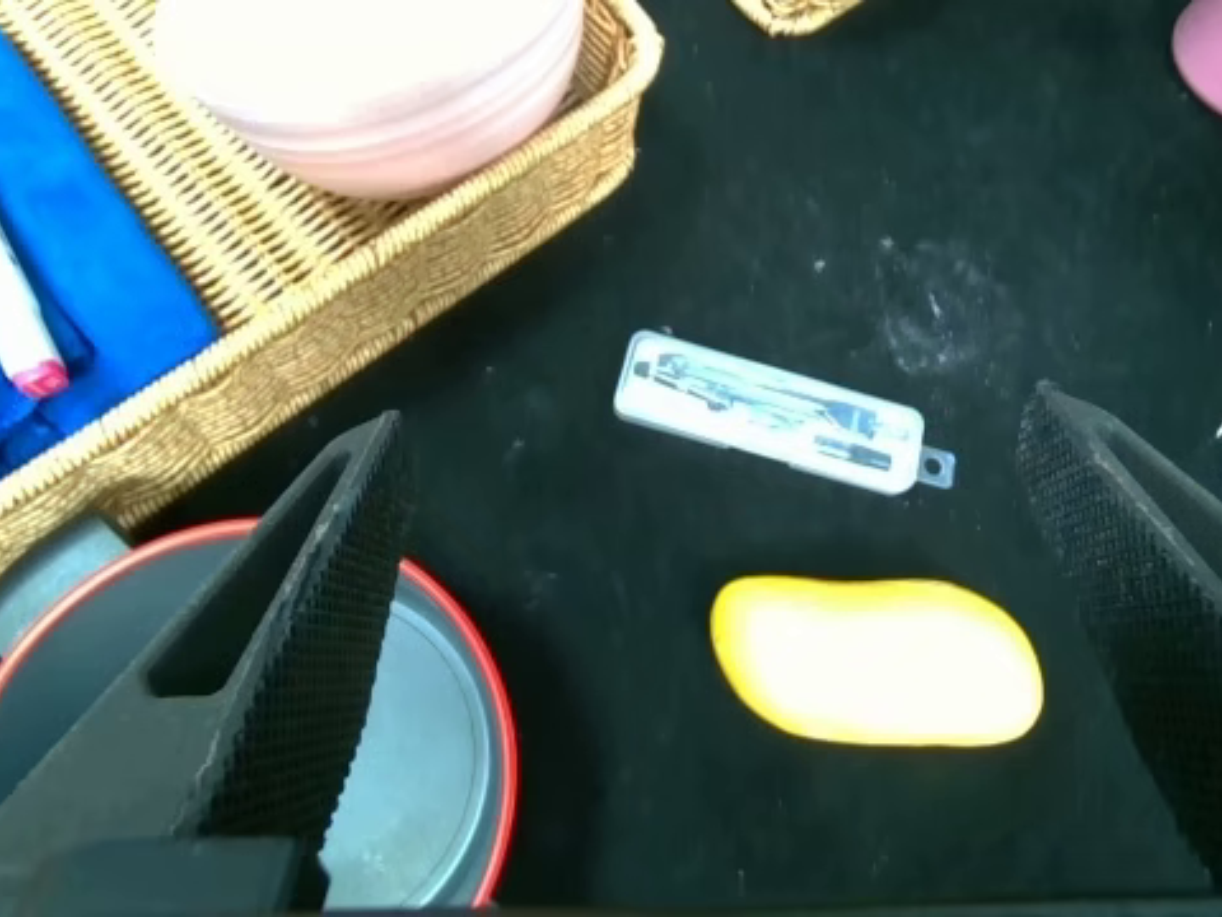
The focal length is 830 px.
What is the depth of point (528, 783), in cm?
28.9
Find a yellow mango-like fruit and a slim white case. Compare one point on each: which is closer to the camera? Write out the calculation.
Yellow mango-like fruit: pixel (879, 658), depth ~ 27.7 cm
Slim white case: pixel (772, 413), depth ~ 33.2 cm
Comparison: 27.7 < 33.2
Closer to the camera: yellow mango-like fruit
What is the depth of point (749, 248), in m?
0.363
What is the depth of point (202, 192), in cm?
32.3
